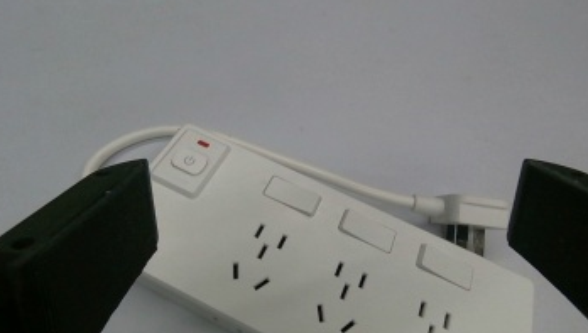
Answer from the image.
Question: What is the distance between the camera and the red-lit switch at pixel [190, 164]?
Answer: ~7.9 in

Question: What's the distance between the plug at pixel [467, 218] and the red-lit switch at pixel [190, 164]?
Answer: ~6.1 in

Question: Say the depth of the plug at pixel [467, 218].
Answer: ~7.8 in

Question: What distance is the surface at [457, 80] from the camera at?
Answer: ~12.4 in

